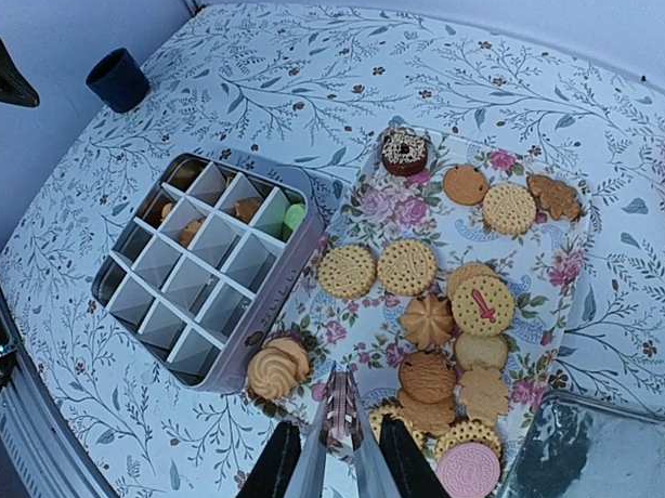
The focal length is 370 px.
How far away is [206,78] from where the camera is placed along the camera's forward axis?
511mm

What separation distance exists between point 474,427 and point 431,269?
0.12m

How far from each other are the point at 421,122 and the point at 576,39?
0.27 m

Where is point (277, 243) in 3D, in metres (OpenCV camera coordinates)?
(-0.043, -0.005, 0.287)

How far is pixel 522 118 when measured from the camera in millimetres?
336

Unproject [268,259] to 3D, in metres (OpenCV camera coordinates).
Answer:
(-0.059, 0.009, 0.334)

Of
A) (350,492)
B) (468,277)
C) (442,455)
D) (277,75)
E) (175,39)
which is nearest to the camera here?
(350,492)

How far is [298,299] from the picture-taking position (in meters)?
0.31

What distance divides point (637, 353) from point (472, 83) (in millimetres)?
324

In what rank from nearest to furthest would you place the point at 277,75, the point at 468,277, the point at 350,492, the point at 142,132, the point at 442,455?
the point at 350,492
the point at 442,455
the point at 468,277
the point at 277,75
the point at 142,132

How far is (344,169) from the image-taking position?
14.29 inches

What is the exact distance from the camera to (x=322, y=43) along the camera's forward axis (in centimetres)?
47.1

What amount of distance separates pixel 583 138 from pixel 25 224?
844 mm

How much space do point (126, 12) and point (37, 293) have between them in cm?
57.9

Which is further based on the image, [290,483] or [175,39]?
[175,39]

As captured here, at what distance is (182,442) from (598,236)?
41.5cm

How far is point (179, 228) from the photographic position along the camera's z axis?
34.3cm

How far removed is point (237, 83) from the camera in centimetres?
47.9

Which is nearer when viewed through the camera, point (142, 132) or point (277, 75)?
point (277, 75)

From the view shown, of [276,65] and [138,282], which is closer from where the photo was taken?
[138,282]

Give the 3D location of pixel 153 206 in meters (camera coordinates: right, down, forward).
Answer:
(-0.187, -0.044, 0.352)

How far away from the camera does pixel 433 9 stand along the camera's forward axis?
0.45m

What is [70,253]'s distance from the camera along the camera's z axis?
433 mm
